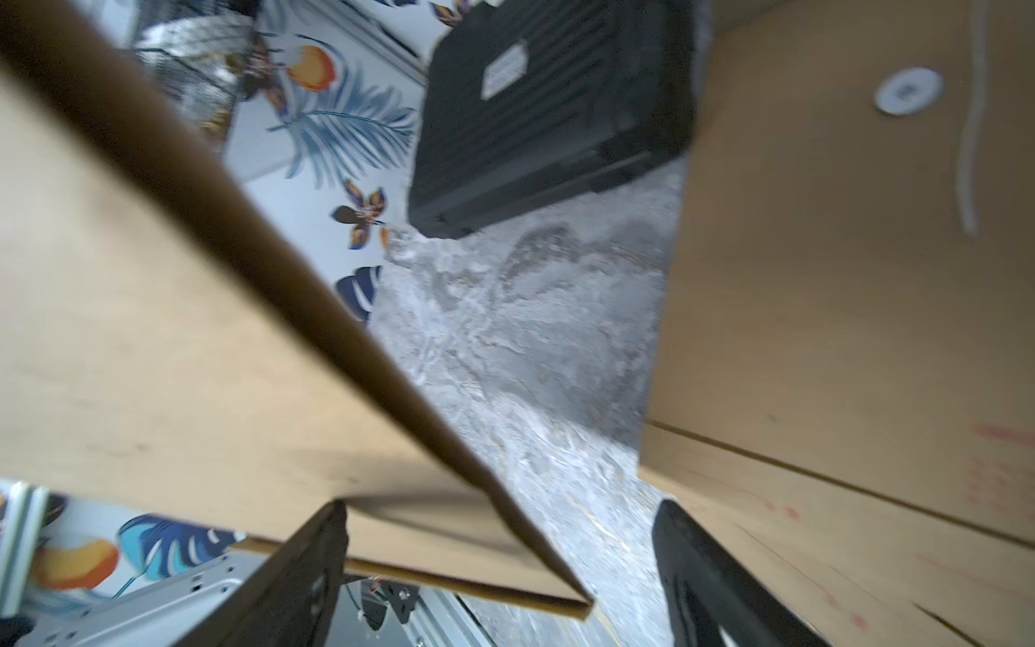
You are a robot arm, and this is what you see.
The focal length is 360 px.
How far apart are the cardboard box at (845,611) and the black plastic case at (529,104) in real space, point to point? 40.5 centimetres
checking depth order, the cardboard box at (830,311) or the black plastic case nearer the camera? the cardboard box
